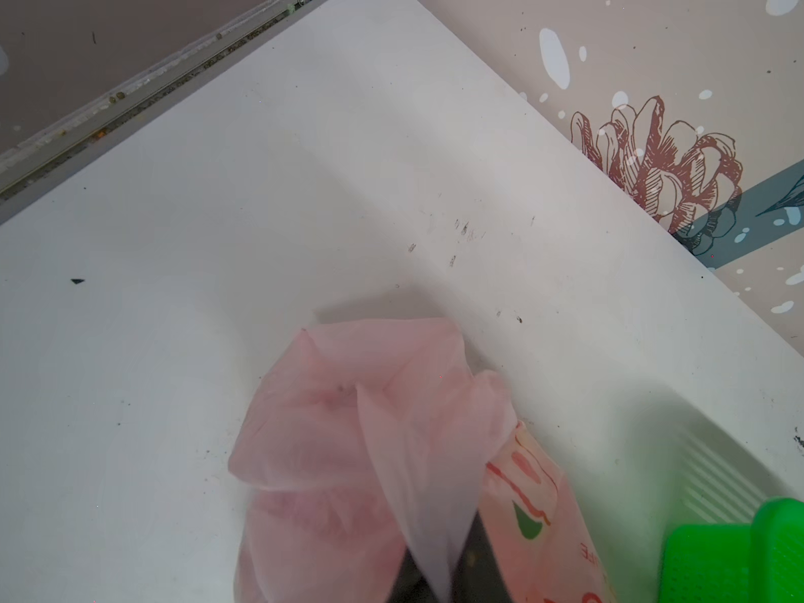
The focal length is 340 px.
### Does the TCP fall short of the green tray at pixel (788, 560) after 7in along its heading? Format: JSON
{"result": false}

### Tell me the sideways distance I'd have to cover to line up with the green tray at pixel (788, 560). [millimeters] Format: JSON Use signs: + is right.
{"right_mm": 302}

